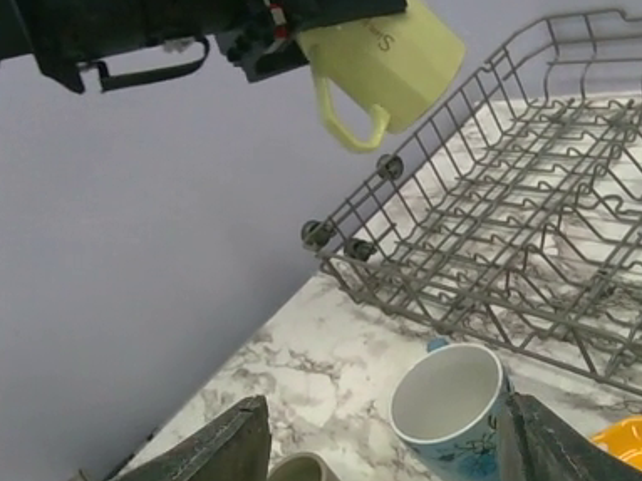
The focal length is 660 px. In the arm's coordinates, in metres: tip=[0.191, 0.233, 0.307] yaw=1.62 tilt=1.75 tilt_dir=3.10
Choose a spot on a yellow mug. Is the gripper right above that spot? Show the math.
Yellow mug: at (394, 62)
Going straight down, the gripper lands: below the picture
Gap right in the picture ≈ -0.013 m
Gap up in the picture ≈ 0.343 m
Picture right, in the arm's axes = (cos(yaw), sin(yaw)) = (cos(1.62), sin(1.62)) = (-0.049, 0.999)
Picture up, in the arm's axes = (-sin(yaw), cos(yaw)) = (-0.999, -0.049)
Move = gap right × picture right + gap up × picture up = -0.013 × (-0.049, 0.999) + 0.343 × (-0.999, -0.049) = (-0.342, -0.030) m
New position = tip + move = (0.191, 0.233) + (-0.342, -0.030) = (-0.151, 0.203) m
Distance to move = √((-0.342)² + (-0.030)²) = 0.343 m
Lined up (within 0.02 m)? 0.343 ≥ 0.02, so no
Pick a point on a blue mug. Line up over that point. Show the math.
Blue mug: at (446, 404)
Going straight down, the gripper lands: below the picture
Gap right in the picture ≈ -0.073 m
Gap up in the picture ≈ 0.230 m
Picture right, in the arm's axes = (cos(yaw), sin(yaw)) = (cos(1.62), sin(1.62)) = (-0.049, 0.999)
Picture up, in the arm's axes = (-sin(yaw), cos(yaw)) = (-0.999, -0.049)
Move = gap right × picture right + gap up × picture up = -0.073 × (-0.049, 0.999) + 0.230 × (-0.999, -0.049) = (-0.226, -0.084) m
New position = tip + move = (0.191, 0.233) + (-0.226, -0.084) = (-0.035, 0.149) m
Distance to move = √((-0.226)² + (-0.084)²) = 0.241 m
Lined up already (within 0.02 m)? 0.241 ≥ 0.02, so no
